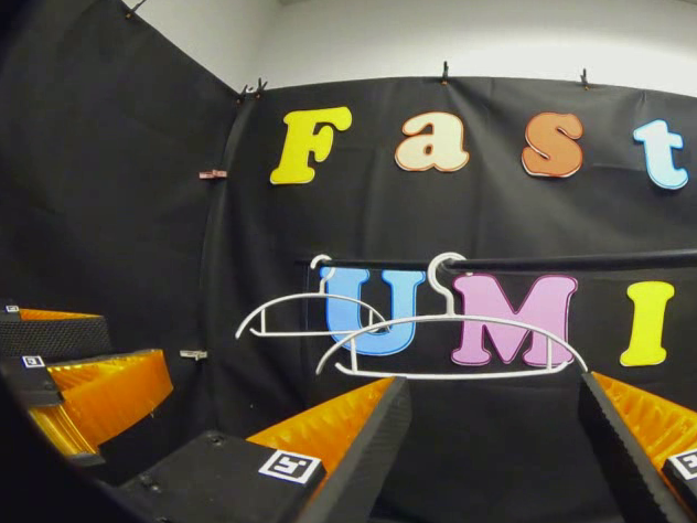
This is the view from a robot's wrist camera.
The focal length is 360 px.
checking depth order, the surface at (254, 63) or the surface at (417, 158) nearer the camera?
That would be the surface at (417, 158).
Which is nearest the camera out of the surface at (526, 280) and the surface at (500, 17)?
Pretty sure it's the surface at (526, 280).
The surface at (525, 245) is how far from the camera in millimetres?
Looks like 902 millimetres.
